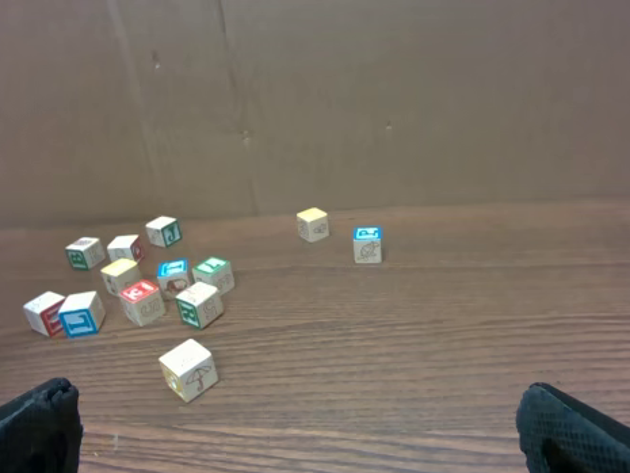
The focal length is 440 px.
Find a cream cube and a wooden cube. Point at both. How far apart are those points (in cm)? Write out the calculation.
Cream cube: pixel (121, 273), depth ≈ 47.3 cm
Wooden cube: pixel (199, 304), depth ≈ 40.6 cm
Offset across the image ≈ 10.4 cm
Depth offset = 47.3 − 40.6 = 6.7 cm
Straight-line distance = √(offset across the image² + depth offset²) = √(10.4² + 6.7²) = 12.4 cm
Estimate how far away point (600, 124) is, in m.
0.541
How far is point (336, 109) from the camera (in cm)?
57.2
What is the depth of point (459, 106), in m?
0.552
